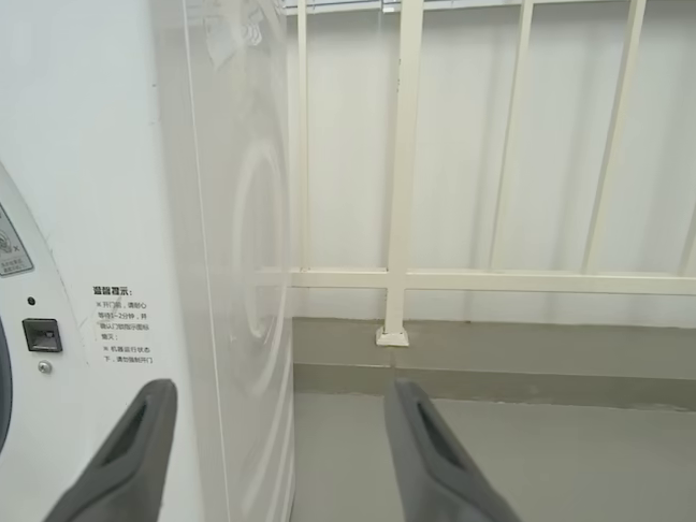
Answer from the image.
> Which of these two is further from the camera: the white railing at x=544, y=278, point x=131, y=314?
The white railing at x=544, y=278.
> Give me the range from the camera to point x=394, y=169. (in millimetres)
Roughly 1208 mm.
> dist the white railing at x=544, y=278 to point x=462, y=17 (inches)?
Roughly 23.1 in.
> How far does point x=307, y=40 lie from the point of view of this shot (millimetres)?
Roughly 1250 mm.
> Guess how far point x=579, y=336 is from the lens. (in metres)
Roughly 1.366 m.
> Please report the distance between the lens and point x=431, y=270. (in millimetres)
Roughly 1296 mm.
